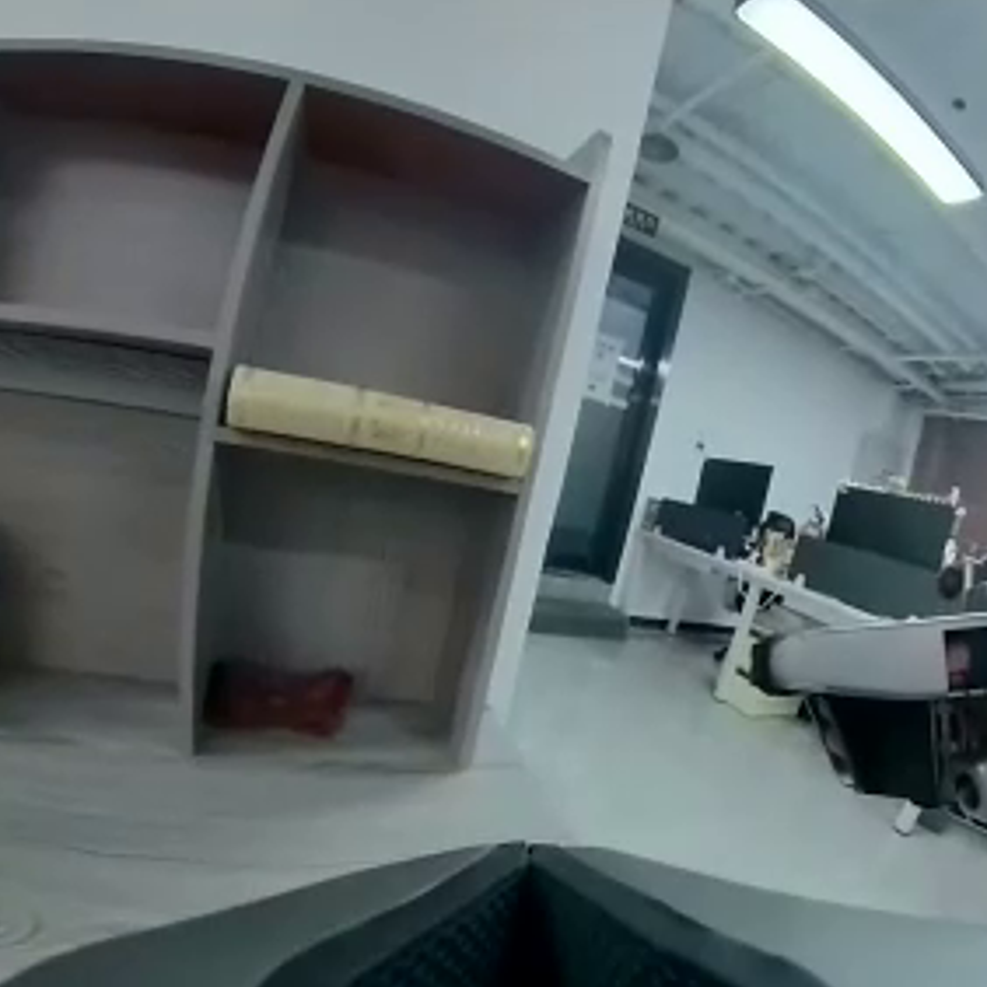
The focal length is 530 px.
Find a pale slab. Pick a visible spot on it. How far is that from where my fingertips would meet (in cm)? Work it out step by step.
Where the fingertips would meet: at (569, 811), depth ≈ 11.0 cm
Pale slab: at (379, 414), depth ≈ 37.0 cm
Forward = object depth - fingertip depth = 37.0 - 11.0 = 26.0 cm
Right of the fingertips ≈ -12.0 cm
Down from the fingertips ≈ -16.6 cm
Straight-line distance = sqrt(forward^2 + right^2 + down^2) = sqrt(26.0^2 + (-12.0)^2 + (-16.6)^2) = 33.1 cm
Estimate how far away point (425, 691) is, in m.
0.630
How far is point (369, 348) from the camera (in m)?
0.503
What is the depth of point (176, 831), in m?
0.327
